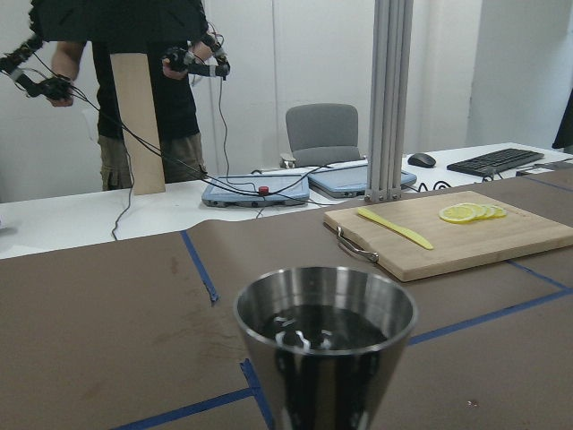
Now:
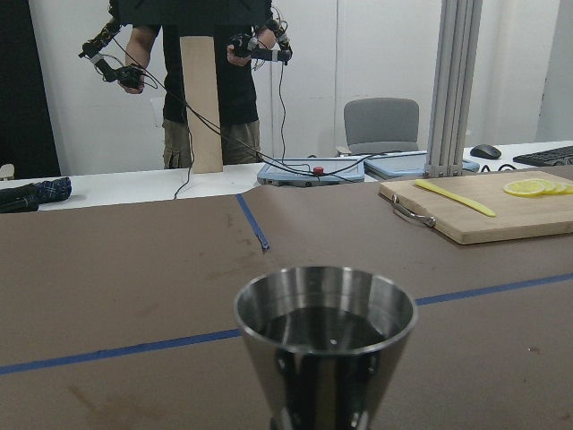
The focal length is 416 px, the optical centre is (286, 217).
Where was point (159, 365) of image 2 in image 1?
out of view
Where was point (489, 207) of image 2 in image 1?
[427, 238]
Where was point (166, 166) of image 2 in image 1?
[105, 184]
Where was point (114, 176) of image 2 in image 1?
[47, 202]
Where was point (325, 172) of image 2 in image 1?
[270, 191]
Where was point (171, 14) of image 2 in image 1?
[99, 30]
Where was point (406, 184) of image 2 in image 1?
[348, 214]
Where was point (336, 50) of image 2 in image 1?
[274, 56]
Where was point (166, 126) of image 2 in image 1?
[101, 143]
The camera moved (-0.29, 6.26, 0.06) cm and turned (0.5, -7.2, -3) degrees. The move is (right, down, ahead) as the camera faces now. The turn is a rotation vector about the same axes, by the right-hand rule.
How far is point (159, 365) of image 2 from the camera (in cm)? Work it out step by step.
Match in image 1: out of view, so can't triangulate
Estimated depth ≈ 31.4 cm
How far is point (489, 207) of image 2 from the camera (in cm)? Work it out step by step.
Match in image 1: (427, 238)
Lens distortion: small
Corrected for the turn = (427, 238) rotated by (-0.5, 7.2, 3) degrees = (487, 252)
Shift in y = 252 − 207 = 45 px
Pixels from centre = 252 − 217 = 35 px
Depth = (focal length × move down − pixels from centre × move ahead) ÷ shift = (416 × 6.26 − 35 × 0.06) ÷ 45 = (2604.16 − 2.1) ÷ 45 = 2602.06 ÷ 45 = 57.8 cm
